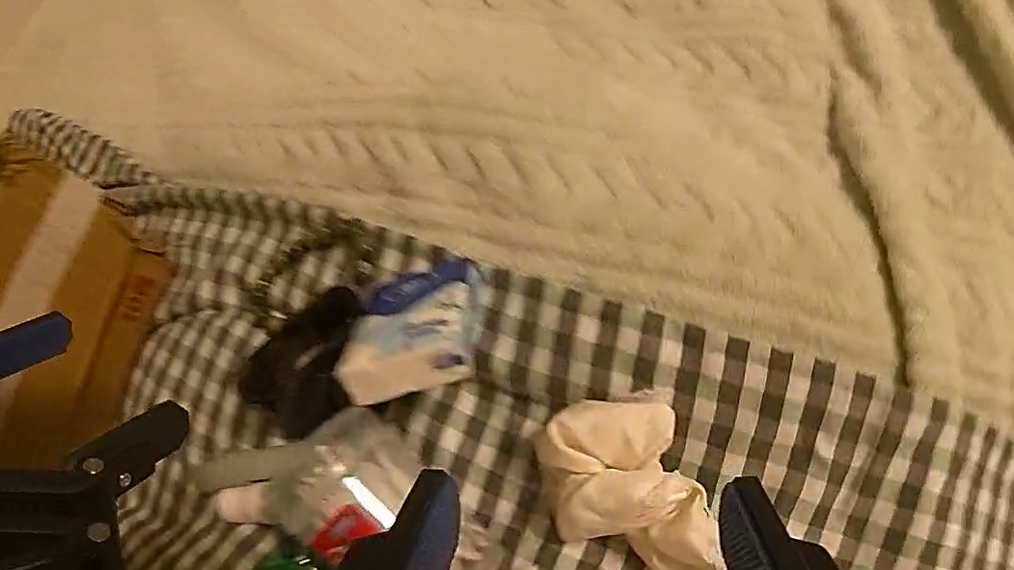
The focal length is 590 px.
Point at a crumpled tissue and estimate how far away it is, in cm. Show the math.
Position in the image: (619, 485)
Edges: (553, 523), (695, 481)
Size in pixels = √((695 − 553)² + (523 − 481)²) = 148 px
Physical size ≈ 5.9 cm
Distance from the camera = focal length × physical size ÷ size in pixels = 590 × 5.9 ÷ 148 = 23.5 cm
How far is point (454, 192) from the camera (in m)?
0.270
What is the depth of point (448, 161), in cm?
27.4
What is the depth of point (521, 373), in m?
0.256
